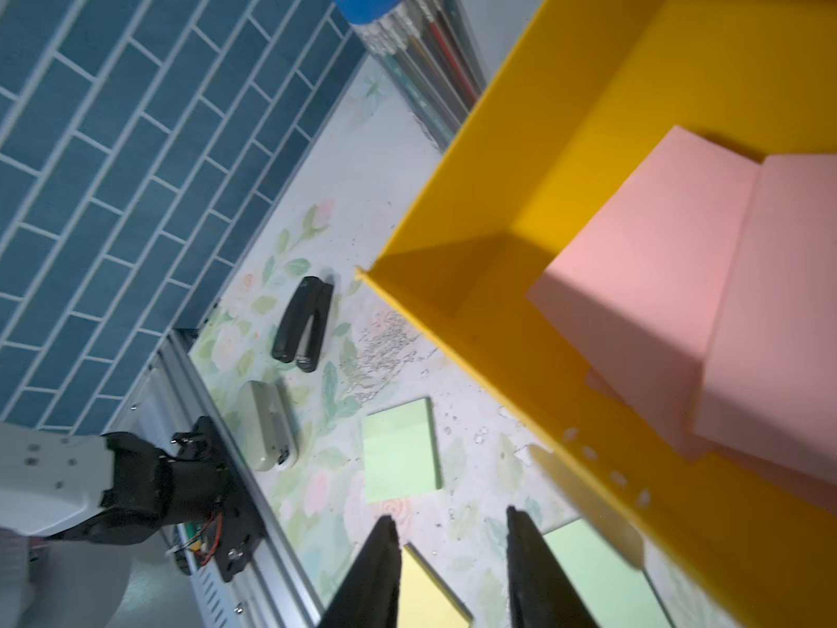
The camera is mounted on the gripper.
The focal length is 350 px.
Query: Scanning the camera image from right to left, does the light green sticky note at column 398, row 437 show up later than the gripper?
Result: yes
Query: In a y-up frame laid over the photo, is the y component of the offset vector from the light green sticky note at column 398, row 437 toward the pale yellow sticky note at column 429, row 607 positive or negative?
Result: negative
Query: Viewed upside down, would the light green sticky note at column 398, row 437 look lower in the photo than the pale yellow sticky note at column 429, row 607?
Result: yes
